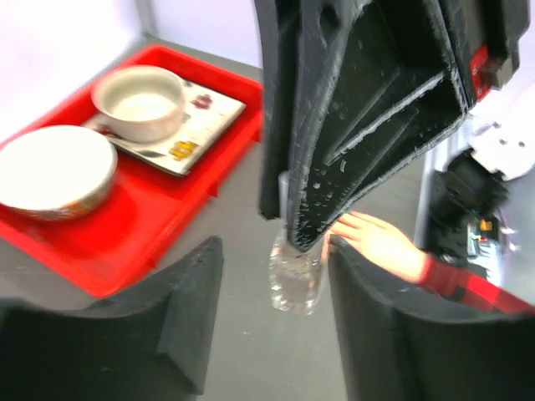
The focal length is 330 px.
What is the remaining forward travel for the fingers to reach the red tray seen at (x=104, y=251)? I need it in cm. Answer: 16.0 cm
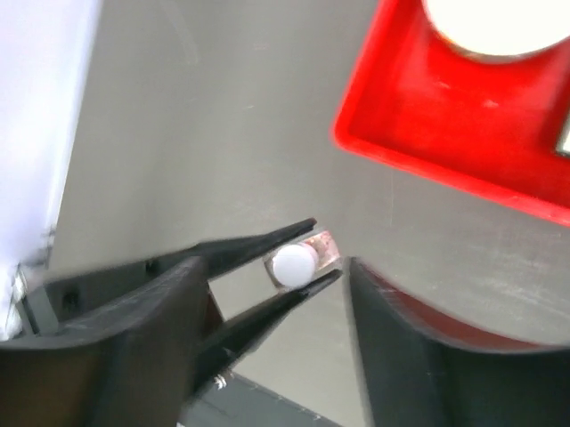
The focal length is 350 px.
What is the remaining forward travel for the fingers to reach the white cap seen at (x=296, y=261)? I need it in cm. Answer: 0.5 cm
